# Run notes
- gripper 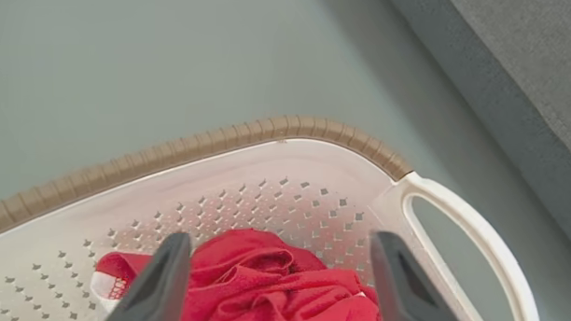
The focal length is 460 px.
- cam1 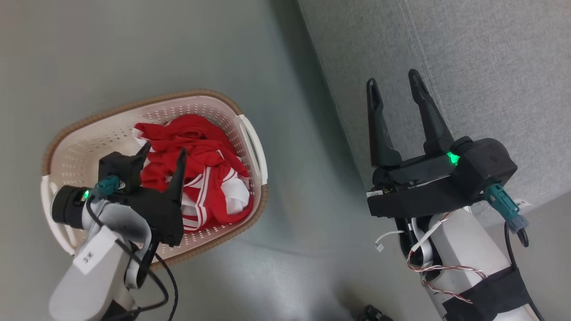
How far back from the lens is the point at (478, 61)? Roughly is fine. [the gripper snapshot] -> The depth is 15 inches.
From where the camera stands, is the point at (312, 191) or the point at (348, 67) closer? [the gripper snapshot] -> The point at (312, 191), by the look of it.
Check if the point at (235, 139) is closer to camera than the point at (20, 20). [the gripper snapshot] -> Yes.
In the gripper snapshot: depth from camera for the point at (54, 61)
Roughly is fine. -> Looks like 14 inches.
